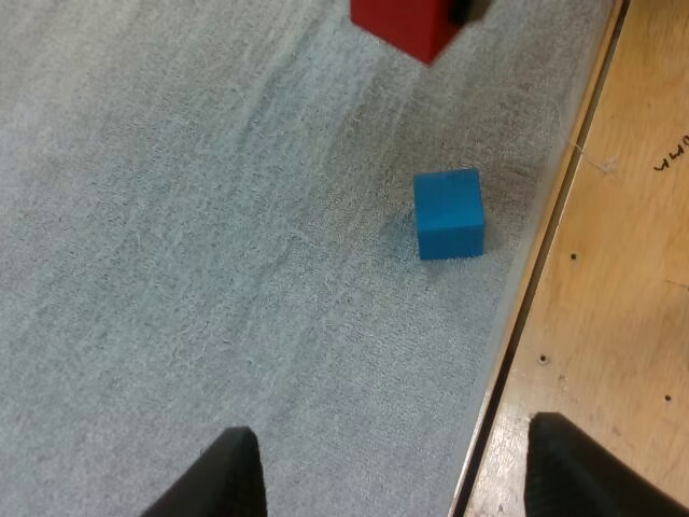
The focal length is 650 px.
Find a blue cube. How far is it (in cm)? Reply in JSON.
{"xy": [448, 204], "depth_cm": 38.8}
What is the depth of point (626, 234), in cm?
40.8
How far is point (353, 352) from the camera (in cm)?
40.1
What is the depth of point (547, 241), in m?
0.413
